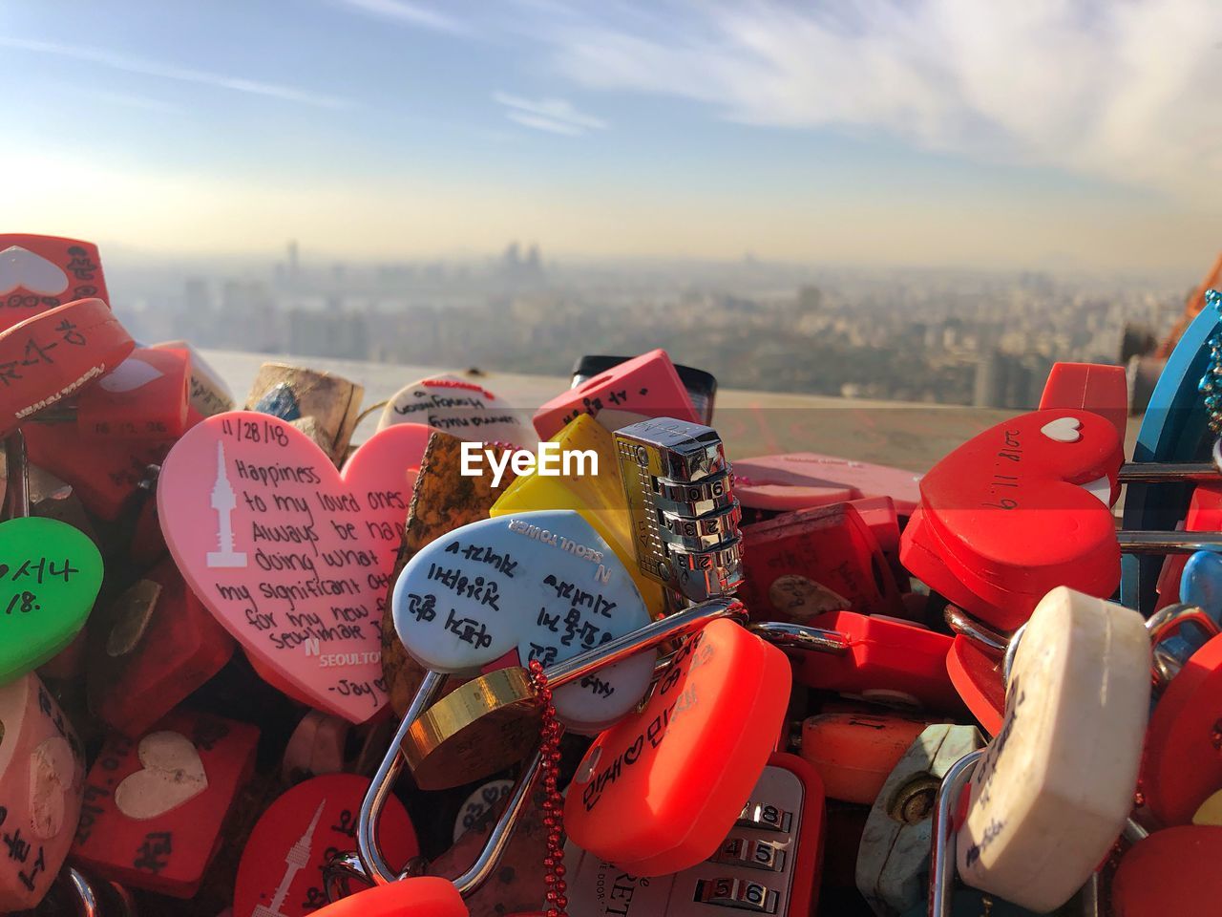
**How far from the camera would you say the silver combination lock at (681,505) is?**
About 31.5 cm from the camera.

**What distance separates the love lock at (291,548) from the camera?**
36.5 cm or so.

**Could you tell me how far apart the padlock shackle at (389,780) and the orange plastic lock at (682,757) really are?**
About 7.1 cm.

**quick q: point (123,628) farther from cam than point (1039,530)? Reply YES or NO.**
YES

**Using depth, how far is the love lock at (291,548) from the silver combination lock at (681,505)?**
Roughly 11.1 cm.

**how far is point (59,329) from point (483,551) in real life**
My estimate is 12.8 cm.

